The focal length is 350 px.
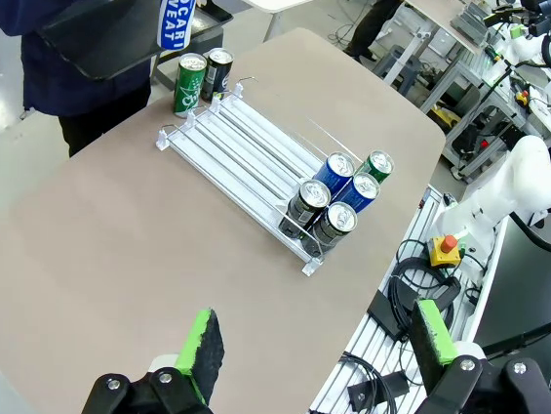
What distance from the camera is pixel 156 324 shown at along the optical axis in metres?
0.493

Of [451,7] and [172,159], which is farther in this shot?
[451,7]

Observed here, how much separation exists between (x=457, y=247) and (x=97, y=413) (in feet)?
3.144

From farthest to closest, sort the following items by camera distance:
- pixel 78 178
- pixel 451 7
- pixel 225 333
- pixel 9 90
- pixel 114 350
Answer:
1. pixel 451 7
2. pixel 9 90
3. pixel 78 178
4. pixel 225 333
5. pixel 114 350

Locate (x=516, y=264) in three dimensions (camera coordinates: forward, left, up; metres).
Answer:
(0.932, -0.765, -0.179)

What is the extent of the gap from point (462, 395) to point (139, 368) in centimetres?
48.9

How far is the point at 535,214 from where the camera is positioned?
1.830m

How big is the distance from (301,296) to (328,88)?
58.4cm

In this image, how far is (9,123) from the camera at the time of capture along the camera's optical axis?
147.9cm

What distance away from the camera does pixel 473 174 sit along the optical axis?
7.831ft

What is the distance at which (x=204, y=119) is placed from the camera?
71.0 cm

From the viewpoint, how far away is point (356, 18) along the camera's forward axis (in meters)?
3.171

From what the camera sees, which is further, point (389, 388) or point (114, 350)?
point (389, 388)

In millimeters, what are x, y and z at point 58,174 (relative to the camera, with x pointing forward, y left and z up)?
(553, 393, 60)

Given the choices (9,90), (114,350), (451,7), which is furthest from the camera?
(451,7)

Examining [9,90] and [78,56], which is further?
[9,90]

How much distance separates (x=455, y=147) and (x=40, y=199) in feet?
8.662

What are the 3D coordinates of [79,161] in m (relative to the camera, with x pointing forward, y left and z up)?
(0.580, 0.361, 0.084)

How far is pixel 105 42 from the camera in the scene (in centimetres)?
58.1

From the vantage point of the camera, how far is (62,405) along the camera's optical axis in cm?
38.4

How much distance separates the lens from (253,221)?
25.04 inches

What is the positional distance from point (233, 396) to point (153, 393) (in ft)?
1.459

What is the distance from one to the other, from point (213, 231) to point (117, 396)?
51.8 centimetres
